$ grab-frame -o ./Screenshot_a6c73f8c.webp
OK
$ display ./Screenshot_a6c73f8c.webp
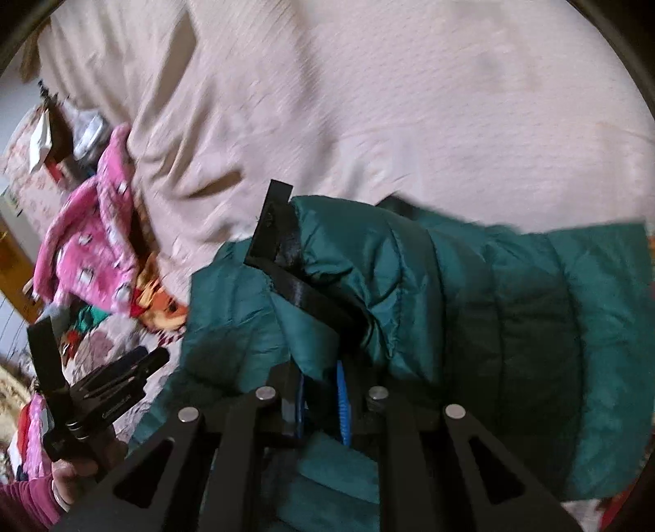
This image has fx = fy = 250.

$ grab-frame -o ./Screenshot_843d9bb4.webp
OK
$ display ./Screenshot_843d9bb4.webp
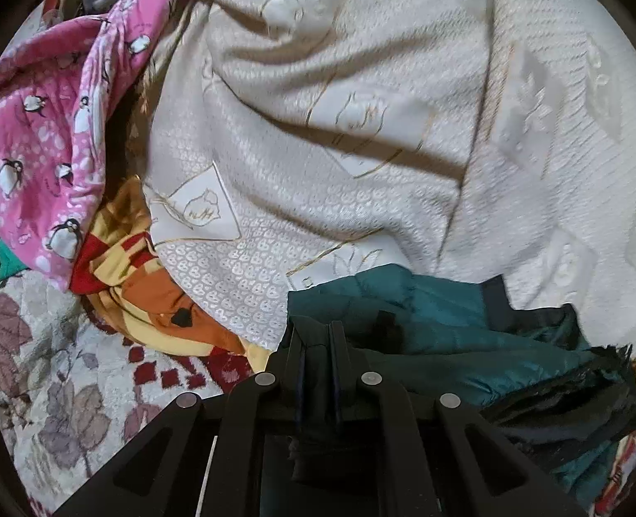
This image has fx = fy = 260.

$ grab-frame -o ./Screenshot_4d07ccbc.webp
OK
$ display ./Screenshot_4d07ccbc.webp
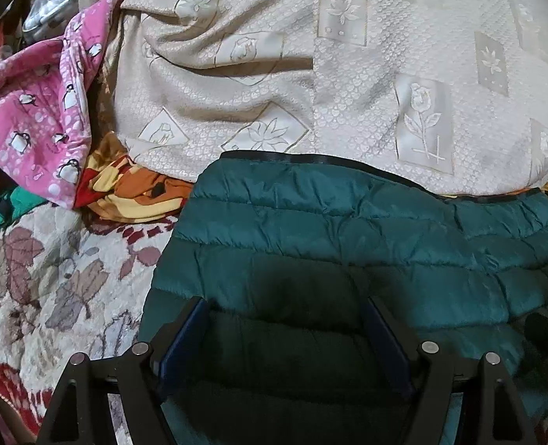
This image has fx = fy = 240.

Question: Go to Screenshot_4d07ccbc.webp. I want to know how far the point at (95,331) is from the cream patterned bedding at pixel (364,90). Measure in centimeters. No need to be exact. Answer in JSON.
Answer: {"answer_cm": 48}

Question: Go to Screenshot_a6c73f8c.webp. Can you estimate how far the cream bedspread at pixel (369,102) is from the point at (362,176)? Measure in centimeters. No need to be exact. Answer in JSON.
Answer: {"answer_cm": 9}

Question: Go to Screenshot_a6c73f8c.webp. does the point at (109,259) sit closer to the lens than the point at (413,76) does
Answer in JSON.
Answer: {"answer": false}

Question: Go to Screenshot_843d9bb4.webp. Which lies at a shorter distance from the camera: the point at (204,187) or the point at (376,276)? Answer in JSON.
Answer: {"answer": "point at (376,276)"}

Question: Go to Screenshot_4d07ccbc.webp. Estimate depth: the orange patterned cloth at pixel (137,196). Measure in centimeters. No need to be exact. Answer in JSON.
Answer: {"answer_cm": 33}

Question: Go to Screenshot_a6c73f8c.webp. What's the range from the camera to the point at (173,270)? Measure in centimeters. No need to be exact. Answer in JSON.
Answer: {"answer_cm": 50}

